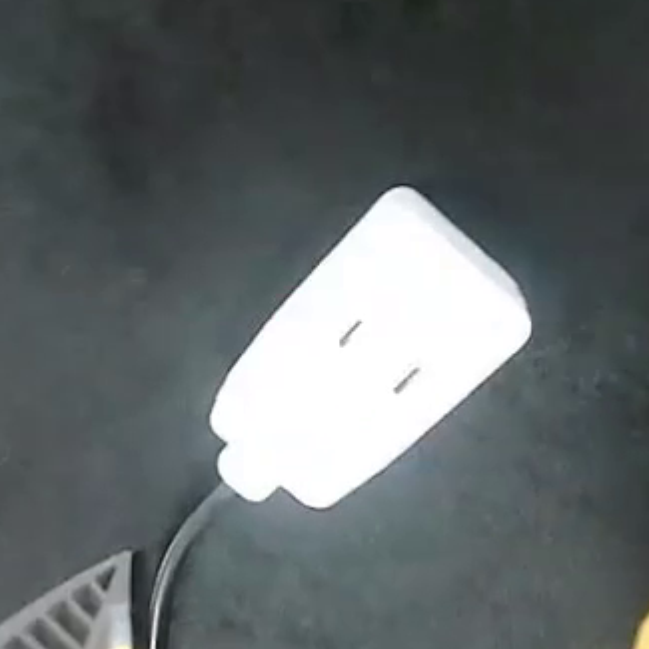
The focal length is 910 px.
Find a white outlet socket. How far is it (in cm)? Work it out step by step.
Location: (372, 352)
Edge pixels: (241, 496), (476, 244)
Apparent size = sqrt((476 - 241)^2 + (496 - 244)^2) = 345 px
Physical size: about 6.0 cm
Distance = focal length * physical size / apparent size = 910 * 6.0 / 345 = 15.8 cm
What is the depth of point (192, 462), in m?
0.18
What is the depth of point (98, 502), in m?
0.18
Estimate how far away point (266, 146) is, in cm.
15.5
